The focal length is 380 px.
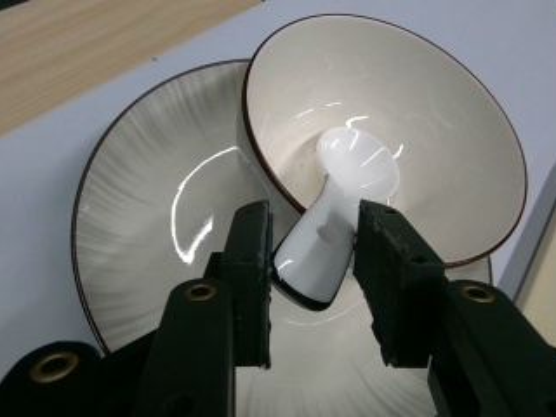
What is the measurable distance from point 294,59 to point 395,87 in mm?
52

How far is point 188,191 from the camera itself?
0.587 feet

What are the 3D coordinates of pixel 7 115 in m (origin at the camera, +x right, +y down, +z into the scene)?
(-0.147, -0.051, 0.205)

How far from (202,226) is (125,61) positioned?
0.137 meters

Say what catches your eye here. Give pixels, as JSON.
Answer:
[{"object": "glossy white ceramic spoon", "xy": [339, 200]}]

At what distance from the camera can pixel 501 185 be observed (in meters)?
0.150

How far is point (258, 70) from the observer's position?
0.457ft

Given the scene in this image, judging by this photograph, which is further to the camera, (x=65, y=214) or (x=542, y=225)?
(x=542, y=225)

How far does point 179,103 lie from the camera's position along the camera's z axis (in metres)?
0.180

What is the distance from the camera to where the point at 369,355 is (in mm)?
164

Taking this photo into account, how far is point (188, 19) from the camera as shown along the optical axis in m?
0.270

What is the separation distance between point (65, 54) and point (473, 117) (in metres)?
0.234

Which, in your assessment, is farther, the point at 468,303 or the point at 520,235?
the point at 520,235

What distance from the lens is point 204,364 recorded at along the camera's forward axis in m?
0.053

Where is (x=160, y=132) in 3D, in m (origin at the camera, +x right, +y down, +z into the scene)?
(-0.054, -0.035, 0.175)

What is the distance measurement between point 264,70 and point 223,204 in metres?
0.066

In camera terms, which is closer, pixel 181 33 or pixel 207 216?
pixel 207 216

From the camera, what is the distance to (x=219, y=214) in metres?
0.178
